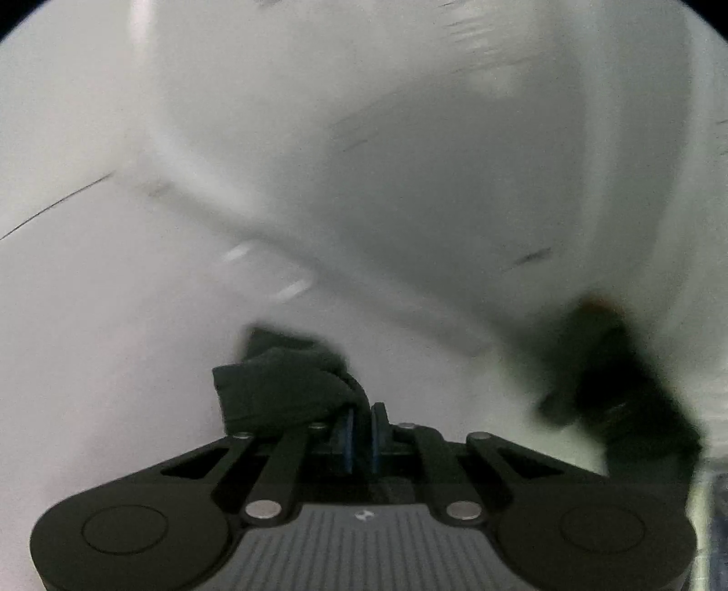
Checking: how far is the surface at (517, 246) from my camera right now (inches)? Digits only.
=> 12.4
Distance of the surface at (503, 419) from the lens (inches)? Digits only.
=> 14.6
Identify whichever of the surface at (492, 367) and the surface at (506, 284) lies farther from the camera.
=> surface at (492, 367)
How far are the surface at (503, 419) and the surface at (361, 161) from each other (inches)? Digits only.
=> 13.2
